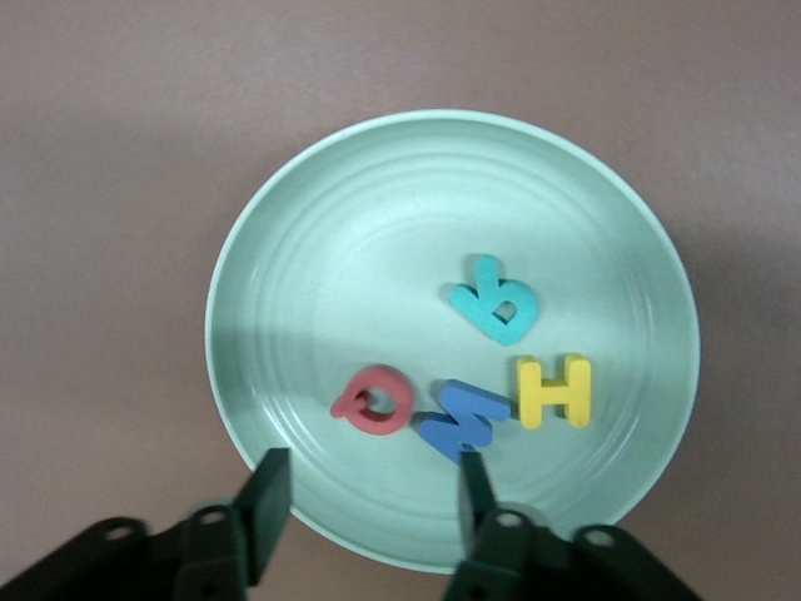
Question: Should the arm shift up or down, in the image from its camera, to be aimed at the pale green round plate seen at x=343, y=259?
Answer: Up

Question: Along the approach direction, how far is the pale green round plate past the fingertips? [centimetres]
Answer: 5.7 cm

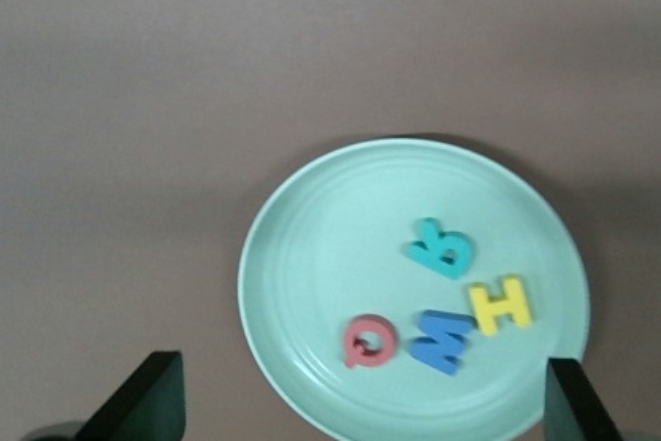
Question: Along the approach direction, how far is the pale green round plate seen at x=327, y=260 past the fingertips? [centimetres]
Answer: 20.8 cm

